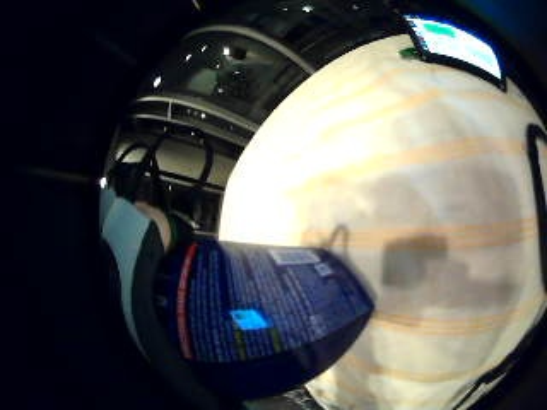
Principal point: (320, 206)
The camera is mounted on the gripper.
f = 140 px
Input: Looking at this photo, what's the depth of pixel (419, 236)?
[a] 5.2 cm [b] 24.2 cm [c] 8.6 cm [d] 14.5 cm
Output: [c]
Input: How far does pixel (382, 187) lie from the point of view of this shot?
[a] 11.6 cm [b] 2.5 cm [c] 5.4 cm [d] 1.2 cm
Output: [a]
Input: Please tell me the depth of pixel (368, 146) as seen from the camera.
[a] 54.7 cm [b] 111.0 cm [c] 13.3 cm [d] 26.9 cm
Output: [c]
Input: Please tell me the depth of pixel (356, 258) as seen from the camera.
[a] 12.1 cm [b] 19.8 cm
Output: [a]
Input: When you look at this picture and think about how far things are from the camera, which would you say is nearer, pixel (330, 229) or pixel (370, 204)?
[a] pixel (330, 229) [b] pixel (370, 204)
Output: [b]
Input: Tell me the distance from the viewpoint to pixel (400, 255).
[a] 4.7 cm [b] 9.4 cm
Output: [b]
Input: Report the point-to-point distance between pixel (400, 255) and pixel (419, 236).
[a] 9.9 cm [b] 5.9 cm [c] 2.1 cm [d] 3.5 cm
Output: [c]
